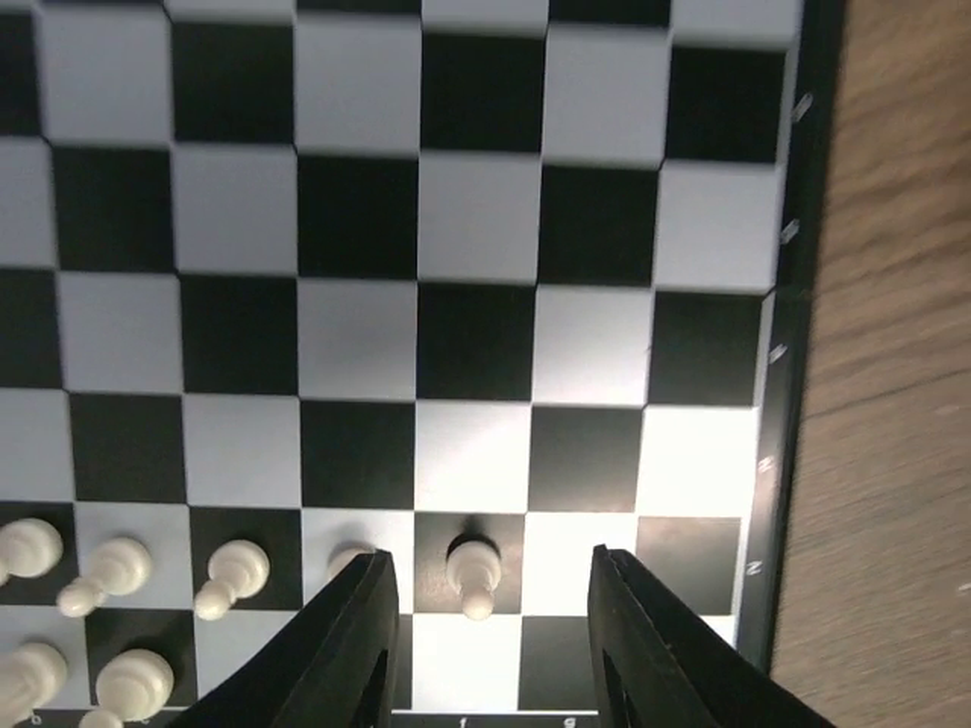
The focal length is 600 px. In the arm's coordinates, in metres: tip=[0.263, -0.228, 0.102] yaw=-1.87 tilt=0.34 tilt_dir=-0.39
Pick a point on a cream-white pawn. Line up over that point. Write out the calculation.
Cream-white pawn: pixel (237, 567)
Where the gripper would land: (486, 469)
Error right in the picture: about -0.069 m
Error up in the picture: about -0.024 m
Picture right, in the arm's axes = (cos(yaw), sin(yaw)) = (cos(-1.87), sin(-1.87)) = (-0.295, -0.956)
Picture up, in the arm's axes = (-sin(yaw), cos(yaw)) = (0.956, -0.295)
Move = error right * picture right + error up * picture up = -0.069 * (-0.295, -0.956) + (-0.024) * (0.956, -0.295) = (-0.003, 0.073) m
Target = tip + move = (0.263, -0.228) + (-0.003, 0.073) = (0.260, -0.155) m
Distance to move = sqrt((-0.003)^2 + 0.073^2) = 0.073 m
Lined up before the move (within 0.02 m)? 0.073 >= 0.02, so no
